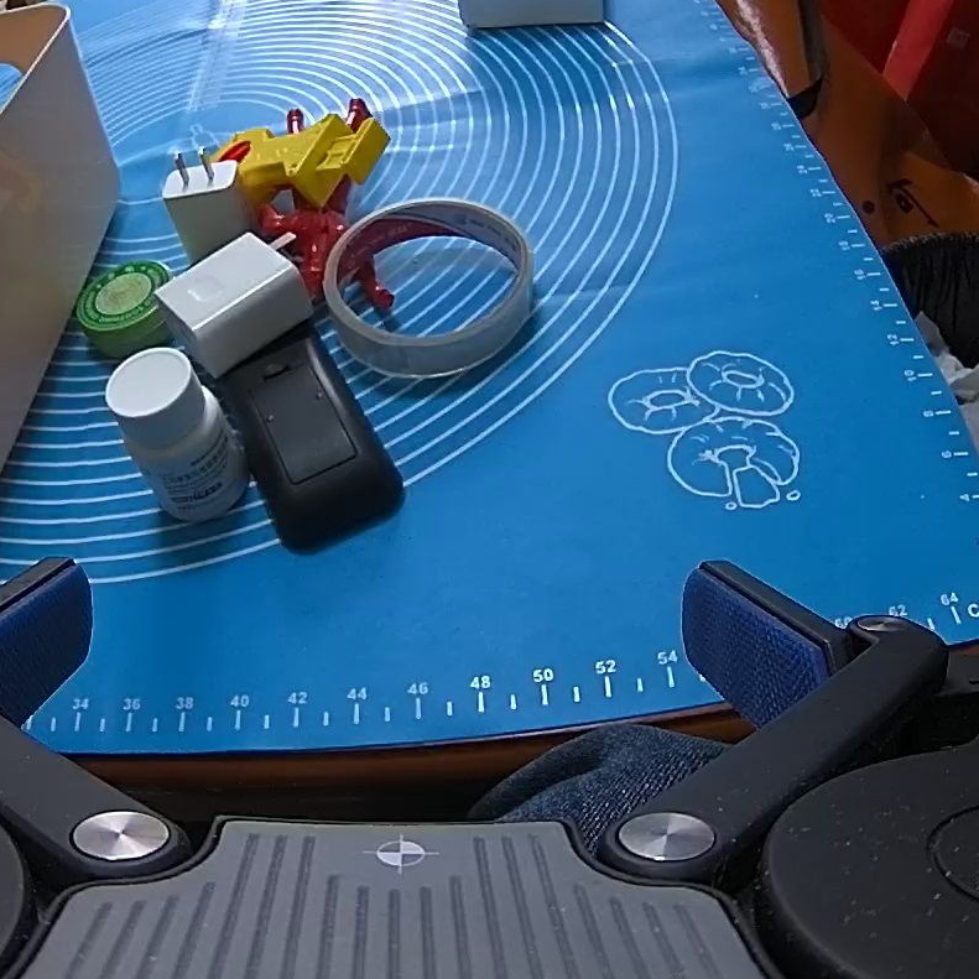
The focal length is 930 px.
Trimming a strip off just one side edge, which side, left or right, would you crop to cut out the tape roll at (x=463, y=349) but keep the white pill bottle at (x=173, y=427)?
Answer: right
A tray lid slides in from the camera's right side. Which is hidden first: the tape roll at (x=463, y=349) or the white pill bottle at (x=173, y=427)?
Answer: the tape roll
